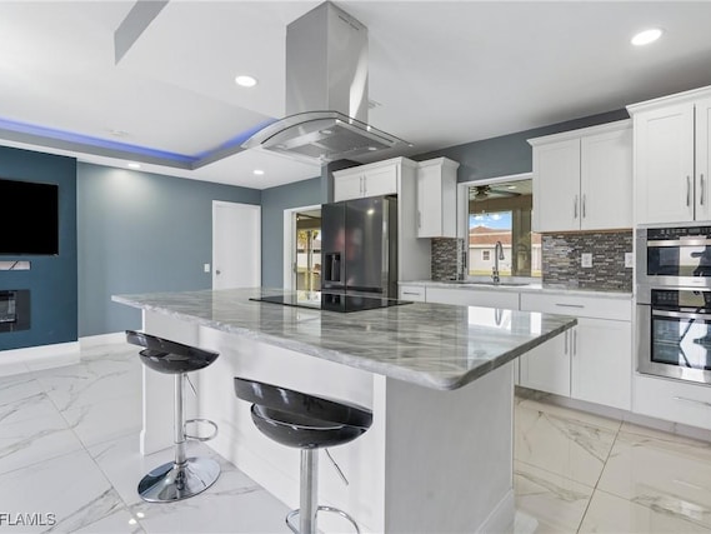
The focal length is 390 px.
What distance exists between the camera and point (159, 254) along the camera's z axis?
18.0 feet

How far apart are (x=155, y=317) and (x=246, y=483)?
1109mm

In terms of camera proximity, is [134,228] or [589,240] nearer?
[589,240]

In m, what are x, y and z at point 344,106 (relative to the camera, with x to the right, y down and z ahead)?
(-0.05, -0.79, 1.95)

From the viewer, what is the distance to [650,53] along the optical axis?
231 centimetres

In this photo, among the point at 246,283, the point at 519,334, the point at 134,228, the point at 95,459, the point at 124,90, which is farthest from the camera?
the point at 246,283

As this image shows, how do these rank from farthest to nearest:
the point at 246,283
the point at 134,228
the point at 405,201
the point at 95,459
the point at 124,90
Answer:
1. the point at 246,283
2. the point at 134,228
3. the point at 405,201
4. the point at 124,90
5. the point at 95,459

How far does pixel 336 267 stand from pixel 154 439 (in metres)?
2.44

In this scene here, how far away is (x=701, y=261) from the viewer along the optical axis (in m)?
2.38

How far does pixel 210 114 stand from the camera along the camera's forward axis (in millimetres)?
3655

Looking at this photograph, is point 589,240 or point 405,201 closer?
point 589,240

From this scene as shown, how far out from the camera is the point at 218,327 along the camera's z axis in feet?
4.74

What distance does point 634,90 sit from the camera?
280 cm

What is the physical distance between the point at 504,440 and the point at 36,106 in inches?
176

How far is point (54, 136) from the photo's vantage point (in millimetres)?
4244

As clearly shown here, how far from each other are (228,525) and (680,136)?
3.36 meters

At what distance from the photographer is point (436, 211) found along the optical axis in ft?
13.2

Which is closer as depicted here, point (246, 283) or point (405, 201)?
point (405, 201)

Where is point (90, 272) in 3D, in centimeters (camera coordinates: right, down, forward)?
(-325, 6, 493)

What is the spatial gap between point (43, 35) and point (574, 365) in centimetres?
411

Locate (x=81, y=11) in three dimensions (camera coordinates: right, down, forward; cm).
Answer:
(-147, -137, 216)

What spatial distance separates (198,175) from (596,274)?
195 inches

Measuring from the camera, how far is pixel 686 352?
2.43m
